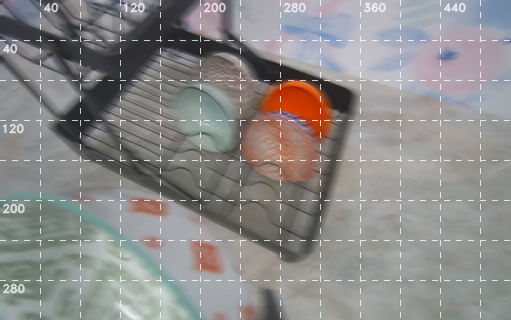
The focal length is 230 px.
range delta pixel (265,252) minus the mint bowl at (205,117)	-6.2 cm
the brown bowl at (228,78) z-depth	36.3 cm
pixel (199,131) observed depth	39.7 cm
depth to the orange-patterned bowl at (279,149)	38.7 cm
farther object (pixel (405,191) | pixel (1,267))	pixel (405,191)
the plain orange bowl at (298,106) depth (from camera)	37.6 cm
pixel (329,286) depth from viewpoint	31.5 cm
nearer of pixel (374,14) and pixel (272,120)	pixel (272,120)
